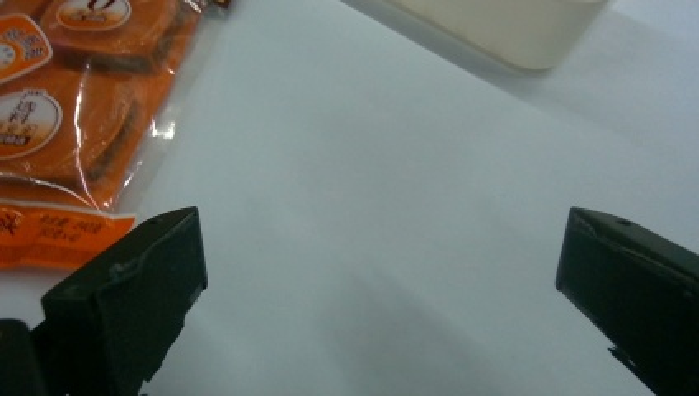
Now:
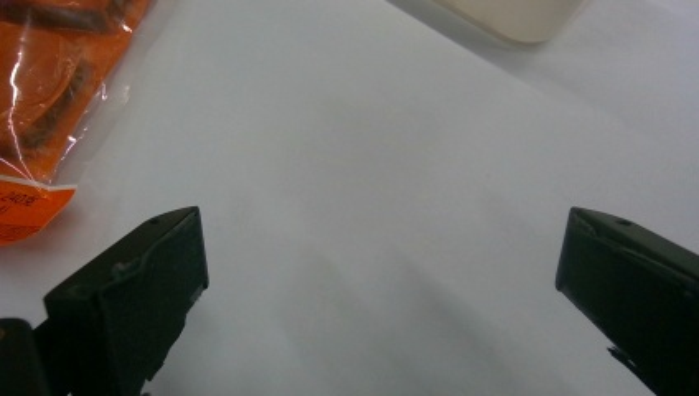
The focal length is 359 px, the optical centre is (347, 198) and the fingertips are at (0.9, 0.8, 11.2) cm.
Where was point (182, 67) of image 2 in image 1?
[219, 103]
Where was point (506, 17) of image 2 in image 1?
[514, 47]
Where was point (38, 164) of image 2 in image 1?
[102, 195]
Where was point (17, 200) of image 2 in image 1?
[86, 228]
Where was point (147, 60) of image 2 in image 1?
[189, 98]
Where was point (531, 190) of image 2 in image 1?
[537, 201]
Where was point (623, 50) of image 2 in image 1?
[626, 73]
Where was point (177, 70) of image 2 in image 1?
[214, 106]
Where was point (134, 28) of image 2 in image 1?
[175, 70]
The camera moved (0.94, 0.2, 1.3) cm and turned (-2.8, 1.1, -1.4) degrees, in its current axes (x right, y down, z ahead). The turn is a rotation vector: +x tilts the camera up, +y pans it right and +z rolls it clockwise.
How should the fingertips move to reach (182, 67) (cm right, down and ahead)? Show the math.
Same point in image 1: (219, 103)
Lens distortion: small
Corrected for the turn = (219, 103) rotated by (2.8, -1.1, 1.4) degrees = (212, 80)
Disparity in x = 212 − 182 = 30 px
Pixels from centre = 212 − 347 = -135 px
Depth = (focal length × move right − pixels from centre × move ahead) ÷ disparity = (359 × 0.94 − (-135) × 1.3) ÷ 30 = (337.46 − (-175.5)) ÷ 30 = 512.96 ÷ 30 = 17.1 cm
Right of the camera ≈ -8.0 cm
Down from the camera ≈ -6.3 cm
Offset = (right, down, depth) − fingertips = (-8.0, -6.3, 17.1) − (0.9, 0.8, 11.2) = (-8.9, -7.1, 5.9) cm
Between the fingers? no
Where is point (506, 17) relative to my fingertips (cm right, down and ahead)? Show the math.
Same point in image 1: (514, 47)
Lens distortion: small
Corrected for the turn = (514, 47) rotated by (2.8, -1.1, 1.4) degrees = (513, 32)
Disparity in y = 32 − 17 = 15 px
Pixels from centre = 32 − 198 = -166 px
Depth = (focal length × move down − pixels from centre × move ahead) ÷ disparity = (359 × 0.2 − (-166) × 1.3) ÷ 15 = (71.8 − (-215.8)) ÷ 15 = 287.6 ÷ 15 = 19.2 cm
Right of the camera ≈ 8.6 cm
Down from the camera ≈ -9.8 cm
Offset = (right, down, depth) − fingertips = (8.6, -9.8, 19.2) − (0.9, 0.8, 11.2) = (7.7, -10.6, 8.0) cm
Between the fingers? no
